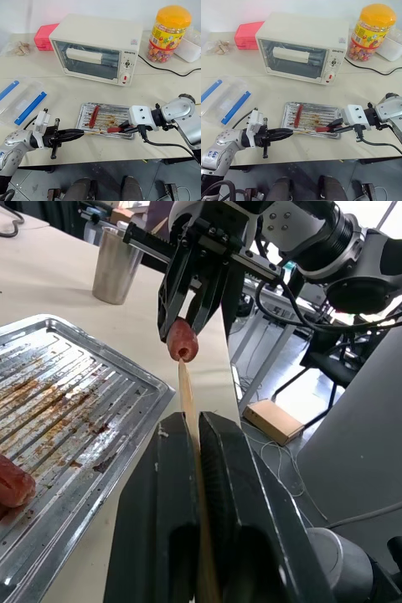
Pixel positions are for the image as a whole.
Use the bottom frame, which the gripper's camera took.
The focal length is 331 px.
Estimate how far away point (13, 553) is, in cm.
14.4
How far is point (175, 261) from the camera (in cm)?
21.4
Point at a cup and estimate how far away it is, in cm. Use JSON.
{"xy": [117, 266], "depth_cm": 43.7}
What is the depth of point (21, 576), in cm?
13.6
